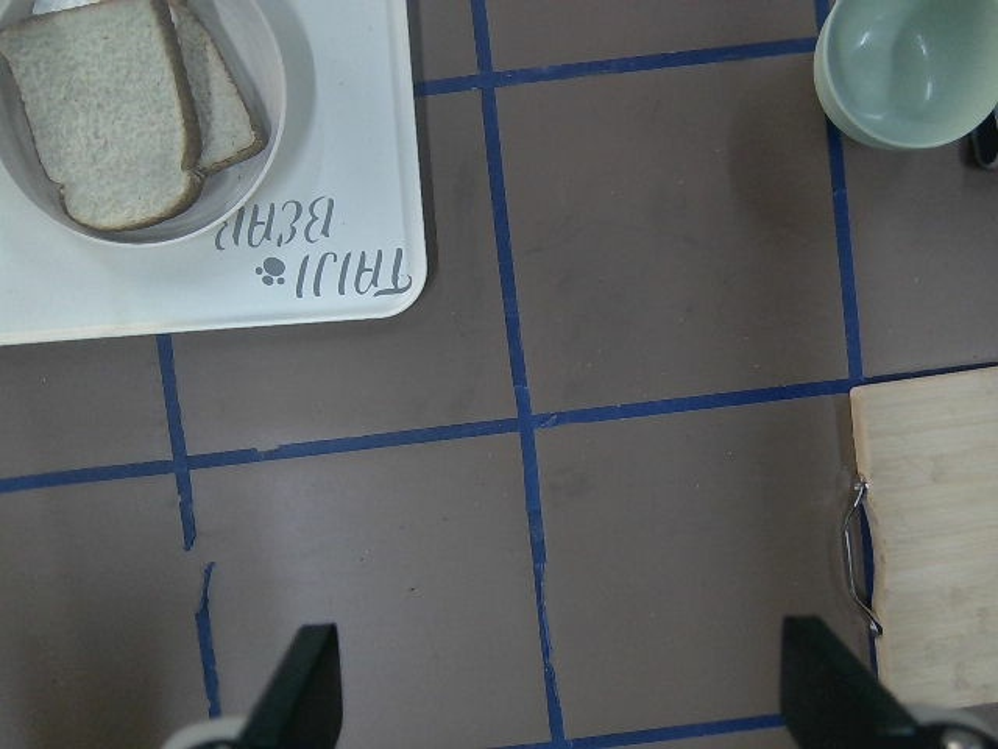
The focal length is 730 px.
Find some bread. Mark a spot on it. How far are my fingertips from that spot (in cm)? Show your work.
Where the fingertips would meet: pixel (555, 635), depth: about 16.0 cm
Bread: pixel (99, 69), depth: about 45.5 cm
Ahead = object depth - fingertip depth = 45.5 - 16.0 = 29.5 cm
Right of the fingertips: about -26.6 cm
Down from the fingertips: about -25.0 cm
Distance = sqrt(ahead^2 + right^2 + down^2) = sqrt(29.5^2 + (-26.6)^2 + (-25.0)^2) = 46.9 cm
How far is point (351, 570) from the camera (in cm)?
52.0
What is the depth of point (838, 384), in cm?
51.8
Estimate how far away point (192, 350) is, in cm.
51.1
